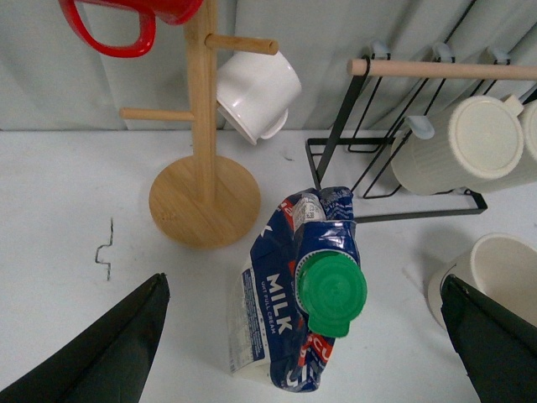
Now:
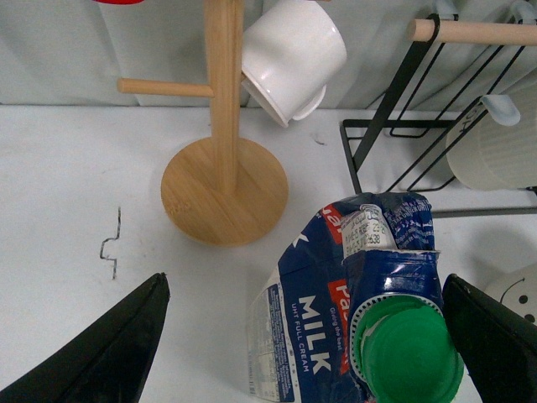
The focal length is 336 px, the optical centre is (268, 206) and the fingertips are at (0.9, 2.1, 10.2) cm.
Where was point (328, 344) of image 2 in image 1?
[290, 310]
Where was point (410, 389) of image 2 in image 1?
[331, 307]
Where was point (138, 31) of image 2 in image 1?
[129, 68]
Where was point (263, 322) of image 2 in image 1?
[240, 302]
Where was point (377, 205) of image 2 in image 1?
[315, 194]
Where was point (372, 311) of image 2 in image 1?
[308, 261]
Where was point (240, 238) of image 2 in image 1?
[219, 241]
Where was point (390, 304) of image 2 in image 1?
[320, 256]
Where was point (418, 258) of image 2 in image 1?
[338, 225]
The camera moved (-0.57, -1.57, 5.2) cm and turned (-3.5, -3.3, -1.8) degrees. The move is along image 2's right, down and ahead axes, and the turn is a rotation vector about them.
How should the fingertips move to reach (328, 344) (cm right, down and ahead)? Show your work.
In image 1: (290, 310)
Lens distortion: small
With the camera's turn undone = (290, 310) rotated by (3.5, 3.3, 1.8) degrees = (306, 289)
Shift in y = 289 - 344 = -55 px
Pixels from centre = 289 - 206 = 83 px
Depth = (focal length * move down - pixels from centre * move ahead) / shift = (336 * (-1.57) - 83 * 5.2) / (-55) = (-527.52 - 431.6) / (-55) = -959.12 / (-55) = 17.4 cm
Right of the camera = (x - centre x) * depth / focal length = (328 - 268) * 17.4 / 336 = 3.1 cm
Down from the camera = (y - centre y) * depth / focal length = (344 - 206) * 17.4 / 336 = 7.1 cm
From the fingertips = (right, down, depth) - fingertips = (3.1, 7.1, 17.4) - (0.9, 2.1, 10.2) = (2.2, 5.0, 7.2) cm
Between the fingers? no
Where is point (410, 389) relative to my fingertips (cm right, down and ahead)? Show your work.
In image 1: (331, 307)
Lens distortion: small
With the camera's turn undone = (331, 307) rotated by (3.5, 3.3, 1.8) degrees = (347, 288)
Shift in y = 288 - 389 = -101 px
Pixels from centre = 288 - 206 = 82 px
Depth = (focal length * move down - pixels from centre * move ahead) / shift = (336 * (-1.57) - 82 * 5.2) / (-101) = (-527.52 - 426.4) / (-101) = -953.92 / (-101) = 9.4 cm
Right of the camera = (x - centre x) * depth / focal length = (410 - 268) * 9.4 / 336 = 4.0 cm
Down from the camera = (y - centre y) * depth / focal length = (389 - 206) * 9.4 / 336 = 5.1 cm
From the fingertips = (right, down, depth) - fingertips = (4.0, 5.1, 9.4) - (0.9, 2.1, 10.2) = (3.1, 3.0, -0.8) cm
Between the fingers? no
